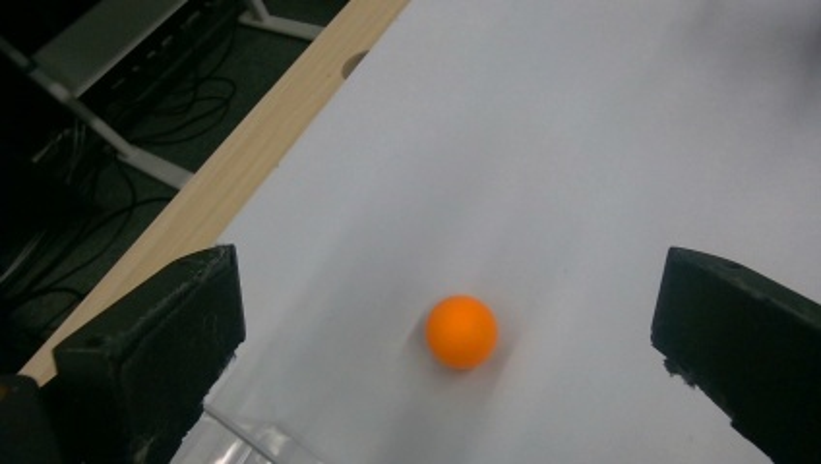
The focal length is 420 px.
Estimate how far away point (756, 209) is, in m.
0.26
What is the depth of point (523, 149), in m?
0.32
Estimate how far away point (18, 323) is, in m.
1.25
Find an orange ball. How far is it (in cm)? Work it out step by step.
Pixel: (459, 327)
Edges: (461, 296), (461, 368)
Span in the image = 368 - 296 = 72 px
Real span: about 3.8 cm
Distance = focal length * real span / span in the image = 420 * 3.8 / 72 = 22.2 cm
